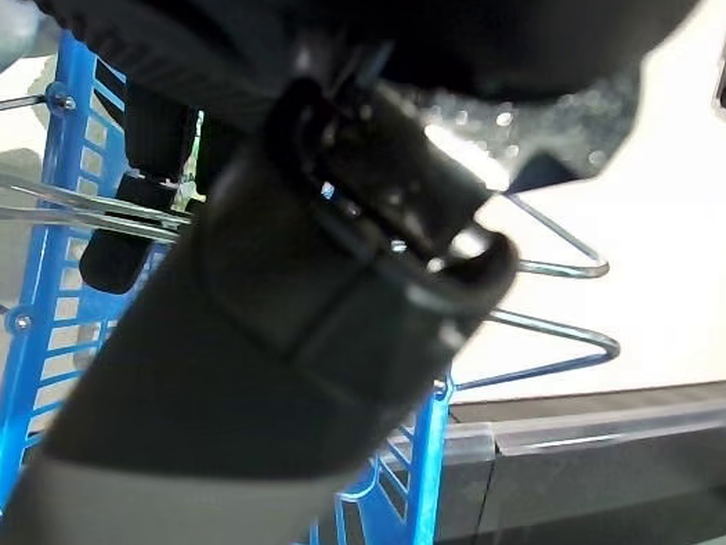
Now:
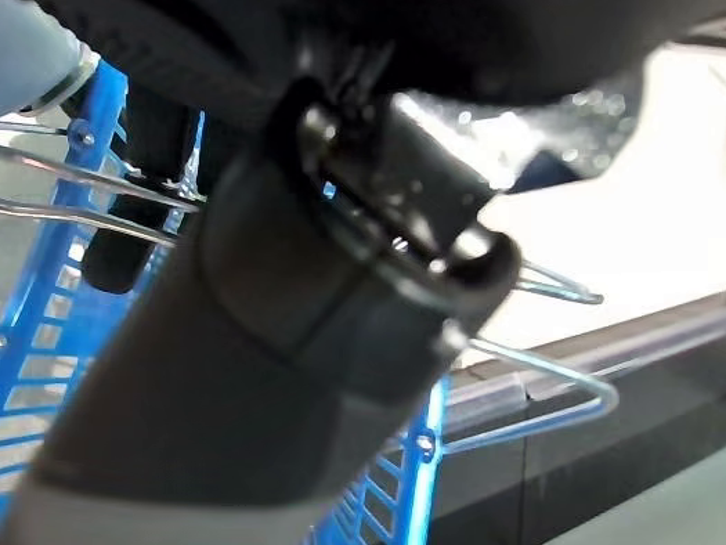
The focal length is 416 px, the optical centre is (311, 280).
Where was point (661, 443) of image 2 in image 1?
[633, 524]
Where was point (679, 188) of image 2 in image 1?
[707, 265]
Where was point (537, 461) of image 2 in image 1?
[495, 516]
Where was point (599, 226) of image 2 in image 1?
[612, 288]
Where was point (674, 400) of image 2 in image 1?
[655, 483]
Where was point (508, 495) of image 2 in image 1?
[457, 544]
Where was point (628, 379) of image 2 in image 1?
[609, 452]
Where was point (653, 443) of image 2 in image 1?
[624, 522]
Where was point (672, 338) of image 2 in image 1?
[665, 419]
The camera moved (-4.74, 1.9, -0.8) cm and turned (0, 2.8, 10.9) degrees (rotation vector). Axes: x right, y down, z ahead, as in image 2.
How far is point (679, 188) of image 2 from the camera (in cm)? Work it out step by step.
In image 1: (707, 265)
Lens distortion: small
With the camera's turn undone = (707, 265) rotated by (0, -2.8, -10.9) degrees = (661, 196)
Parallax in x = 661 - 679 = -18 px
Pixels from centre = 661 - 311 = 350 px
Depth = (focal length * move right - pixels from centre * move ahead) / parallax = (416 * (-4.74) - 350 * (-0.8)) / (-18) = (-1971.84 - (-280)) / (-18) = -1691.84 / (-18) = 94.0 cm
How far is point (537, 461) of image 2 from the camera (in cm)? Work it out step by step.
In image 1: (495, 516)
Lens distortion: small
With the camera's turn undone = (495, 516) rotated by (0, -2.8, -10.9) degrees = (511, 474)
Parallax in x = 511 - 537 = -26 px
Pixels from centre = 511 - 311 = 200 px
Depth = (focal length * move right - pixels from centre * move ahead) / parallax = (416 * (-4.74) - 200 * (-0.8)) / (-26) = (-1971.84 - (-160)) / (-26) = -1811.84 / (-26) = 69.7 cm
